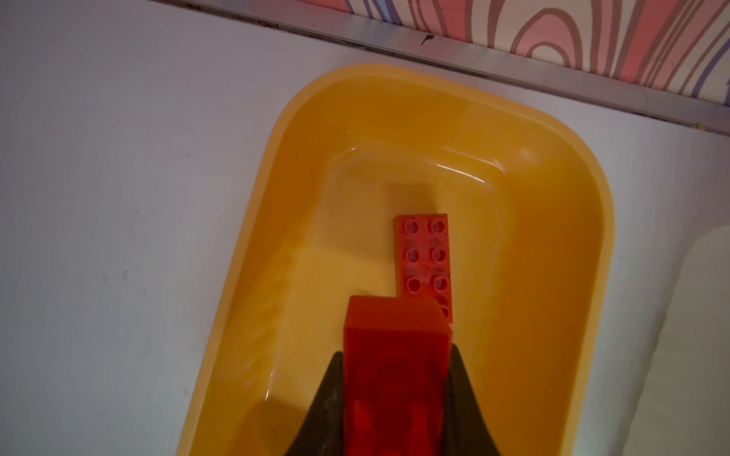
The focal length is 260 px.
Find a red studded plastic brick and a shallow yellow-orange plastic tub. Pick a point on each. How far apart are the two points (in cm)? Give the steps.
Red studded plastic brick: at (422, 230), depth ~ 15.8 cm
Shallow yellow-orange plastic tub: at (389, 141), depth ~ 17.0 cm
Difference across the image ~ 5.8 cm
Depth difference = 17.0 - 15.8 = 1.2 cm
Straight-line distance = sqrt(difference across the image**2 + depth difference**2) = sqrt(5.8**2 + 1.2**2) = 5.9 cm
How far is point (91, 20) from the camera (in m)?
0.185
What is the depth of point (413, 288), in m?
0.155
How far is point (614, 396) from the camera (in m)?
0.178
